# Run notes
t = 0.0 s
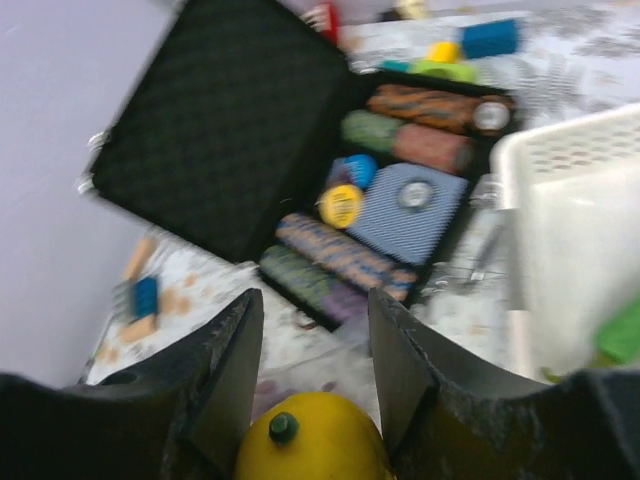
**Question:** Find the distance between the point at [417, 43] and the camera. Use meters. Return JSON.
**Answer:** {"value_m": 0.552}

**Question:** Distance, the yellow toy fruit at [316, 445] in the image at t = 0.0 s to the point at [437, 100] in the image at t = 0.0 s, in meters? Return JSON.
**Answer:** {"value_m": 0.430}

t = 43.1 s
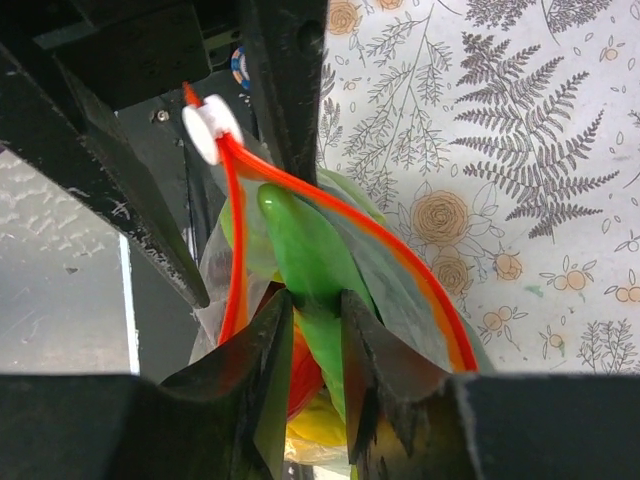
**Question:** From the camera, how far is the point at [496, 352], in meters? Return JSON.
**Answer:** {"value_m": 0.295}

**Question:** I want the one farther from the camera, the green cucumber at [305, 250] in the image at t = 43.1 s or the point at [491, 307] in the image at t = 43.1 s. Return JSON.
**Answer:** {"value": "point at [491, 307] in the image at t = 43.1 s"}

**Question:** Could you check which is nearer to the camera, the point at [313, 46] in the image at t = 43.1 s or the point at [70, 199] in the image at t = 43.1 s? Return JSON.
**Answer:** {"value": "point at [313, 46] in the image at t = 43.1 s"}

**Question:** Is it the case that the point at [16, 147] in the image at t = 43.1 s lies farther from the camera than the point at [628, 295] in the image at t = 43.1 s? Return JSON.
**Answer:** {"value": false}

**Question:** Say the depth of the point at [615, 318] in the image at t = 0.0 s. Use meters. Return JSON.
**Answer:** {"value_m": 0.320}

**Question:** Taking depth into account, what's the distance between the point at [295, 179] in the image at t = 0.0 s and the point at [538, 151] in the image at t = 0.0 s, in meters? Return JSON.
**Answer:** {"value_m": 0.275}

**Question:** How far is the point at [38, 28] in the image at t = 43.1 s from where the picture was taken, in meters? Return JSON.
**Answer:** {"value_m": 0.109}

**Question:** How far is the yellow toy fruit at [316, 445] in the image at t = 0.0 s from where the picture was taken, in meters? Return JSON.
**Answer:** {"value_m": 0.089}

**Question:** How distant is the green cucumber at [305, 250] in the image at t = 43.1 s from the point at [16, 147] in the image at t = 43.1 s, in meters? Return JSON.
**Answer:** {"value_m": 0.079}

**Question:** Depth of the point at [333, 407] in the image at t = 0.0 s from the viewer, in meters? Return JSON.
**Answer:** {"value_m": 0.100}

